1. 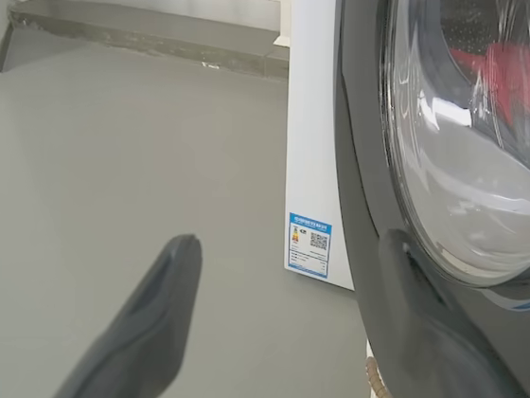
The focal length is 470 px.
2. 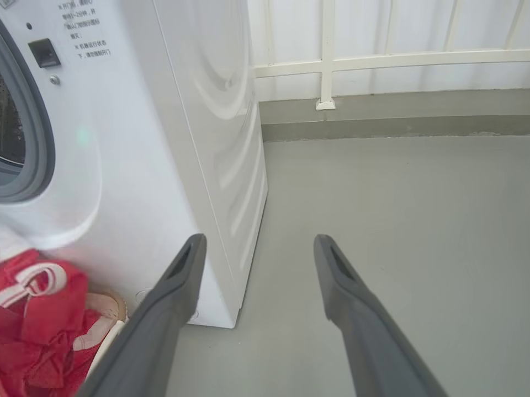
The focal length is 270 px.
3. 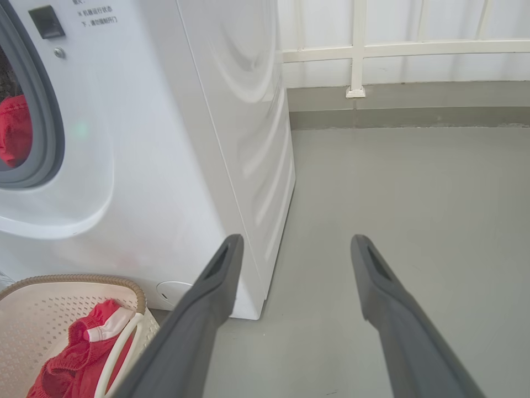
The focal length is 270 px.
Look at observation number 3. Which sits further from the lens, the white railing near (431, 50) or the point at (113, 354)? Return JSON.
{"estimate": "white railing near (431, 50)"}
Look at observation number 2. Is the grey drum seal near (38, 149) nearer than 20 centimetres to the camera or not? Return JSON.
{"estimate": false}
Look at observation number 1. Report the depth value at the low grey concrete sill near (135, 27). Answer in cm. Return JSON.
{"estimate_cm": 144.8}
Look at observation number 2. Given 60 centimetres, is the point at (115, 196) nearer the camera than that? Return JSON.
{"estimate": true}
